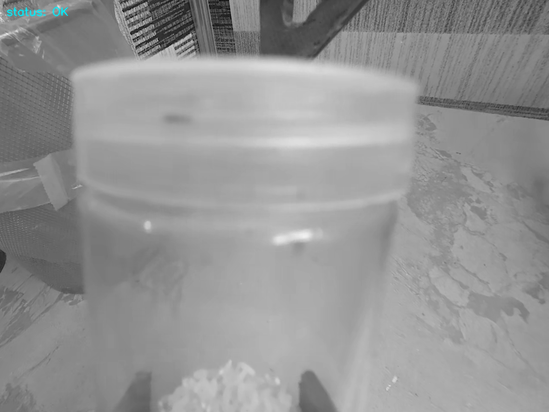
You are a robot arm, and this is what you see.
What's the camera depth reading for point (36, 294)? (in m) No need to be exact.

0.34 m

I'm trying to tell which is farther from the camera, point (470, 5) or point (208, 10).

point (208, 10)

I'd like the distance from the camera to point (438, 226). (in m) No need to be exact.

0.39 m

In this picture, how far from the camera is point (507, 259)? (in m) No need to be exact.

0.36 m

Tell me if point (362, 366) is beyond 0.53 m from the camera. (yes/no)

no

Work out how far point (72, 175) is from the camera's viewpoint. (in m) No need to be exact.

0.22 m

